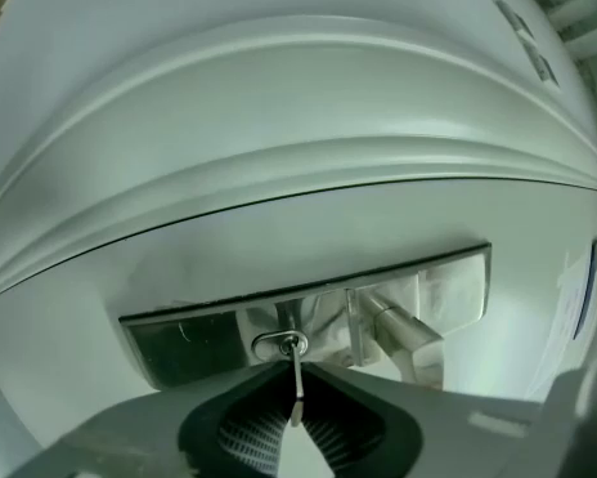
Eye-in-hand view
distance from camera to pixel (x=371, y=192): 12.5 cm.
viewer distance to pixel (x=376, y=152): 11.9 cm.
measured distance pixel (x=441, y=226) to pixel (x=381, y=248): 5.8 cm.
point-to-point distance pixel (x=194, y=164)–pixel (x=376, y=152): 11.1 cm.
distance from camera to pixel (x=441, y=226): 13.4 cm.
further back: pixel (x=194, y=164) or pixel (x=381, y=248): Pixel (x=381, y=248).
